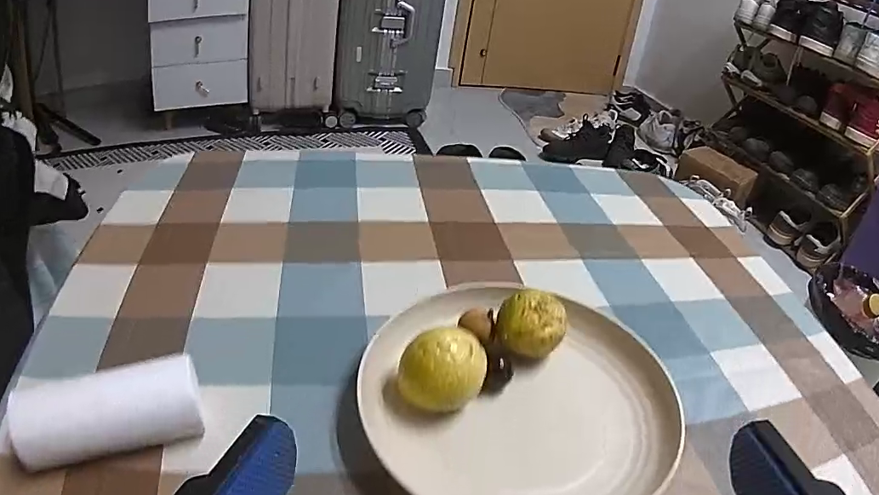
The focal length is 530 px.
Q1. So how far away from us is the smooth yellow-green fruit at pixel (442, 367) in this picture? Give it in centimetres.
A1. It's 28.3 centimetres away.

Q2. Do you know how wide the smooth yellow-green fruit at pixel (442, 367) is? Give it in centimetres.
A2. Around 5.0 centimetres, I'd say.

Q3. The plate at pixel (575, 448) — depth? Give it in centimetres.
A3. Roughly 30.4 centimetres from the viewpoint.

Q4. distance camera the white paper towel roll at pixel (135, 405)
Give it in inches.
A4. About 8.6 inches from the camera.

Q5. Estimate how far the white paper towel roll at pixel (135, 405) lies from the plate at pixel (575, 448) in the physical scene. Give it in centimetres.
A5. Straight line: 25.6 centimetres.

